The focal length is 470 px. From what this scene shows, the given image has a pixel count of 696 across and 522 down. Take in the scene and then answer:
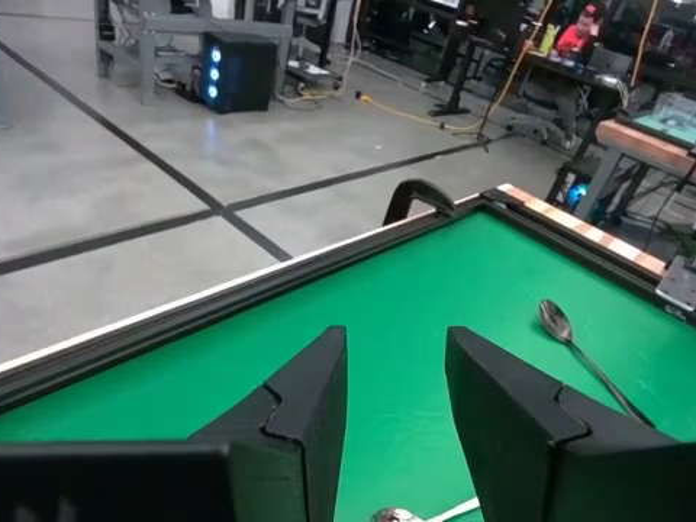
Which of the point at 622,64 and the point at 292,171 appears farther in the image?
the point at 622,64

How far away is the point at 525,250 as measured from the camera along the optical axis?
685 mm

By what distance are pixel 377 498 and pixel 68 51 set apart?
421.2cm

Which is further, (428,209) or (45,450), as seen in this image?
(428,209)

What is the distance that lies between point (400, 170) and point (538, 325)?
264.8 cm

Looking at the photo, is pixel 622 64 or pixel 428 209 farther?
pixel 622 64

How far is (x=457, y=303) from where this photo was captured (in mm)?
531

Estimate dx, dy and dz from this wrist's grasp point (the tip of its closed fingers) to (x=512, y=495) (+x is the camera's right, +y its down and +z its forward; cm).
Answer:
(1.4, 1.6, -3.8)

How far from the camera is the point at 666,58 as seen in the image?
12.400 feet

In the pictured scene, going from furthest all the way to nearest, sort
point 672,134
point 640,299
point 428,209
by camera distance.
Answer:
point 672,134 → point 428,209 → point 640,299

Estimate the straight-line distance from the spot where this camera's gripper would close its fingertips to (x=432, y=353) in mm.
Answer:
357

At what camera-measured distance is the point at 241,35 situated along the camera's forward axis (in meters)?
3.141

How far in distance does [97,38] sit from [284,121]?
1.317 m

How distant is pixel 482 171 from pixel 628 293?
290.3cm

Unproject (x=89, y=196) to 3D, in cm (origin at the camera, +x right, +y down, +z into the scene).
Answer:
(-111.7, -27.8, 203.4)

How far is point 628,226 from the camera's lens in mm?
2596

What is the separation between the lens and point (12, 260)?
1612mm

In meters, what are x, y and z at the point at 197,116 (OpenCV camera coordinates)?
(-0.974, -0.938, 3.066)

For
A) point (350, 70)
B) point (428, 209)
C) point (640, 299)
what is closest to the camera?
point (640, 299)

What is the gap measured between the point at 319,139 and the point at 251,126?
0.460 metres

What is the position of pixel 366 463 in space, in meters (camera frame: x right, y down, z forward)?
(0.013, 0.145, 0.335)

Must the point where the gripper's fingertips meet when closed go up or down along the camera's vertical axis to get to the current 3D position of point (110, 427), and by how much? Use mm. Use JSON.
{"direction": "down", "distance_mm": 91}

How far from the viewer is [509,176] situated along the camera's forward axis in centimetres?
347.5

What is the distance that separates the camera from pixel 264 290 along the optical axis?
0.453 meters

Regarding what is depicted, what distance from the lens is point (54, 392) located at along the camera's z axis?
32.4cm

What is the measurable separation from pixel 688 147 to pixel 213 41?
8.726 ft

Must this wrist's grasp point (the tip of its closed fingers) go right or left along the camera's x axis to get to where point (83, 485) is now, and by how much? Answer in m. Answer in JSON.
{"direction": "left", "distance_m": 0.032}
